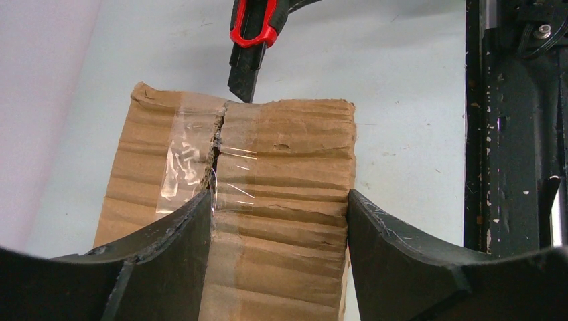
**Question:** is the spot at <190, 13> nearer to camera compared to the spot at <282, 263>
Answer yes or no.
**Answer:** no

**Question:** Would you say the spot at <422, 158> or the spot at <287, 262> is farther from the camera?
**Answer:** the spot at <422, 158>

**Question:** Estimate how far from the lens the spot at <63, 245> is. Answer in centimeters.
**Answer:** 50.2 centimetres

**Question:** Need depth of the spot at <378, 166> from the camera. Answer in centimeters.
**Answer:** 33.7 centimetres

**Question:** I'm wondering how far the spot at <190, 13> is from the spot at <378, 166>. Answer in centimeters.
**Answer:** 44.0 centimetres

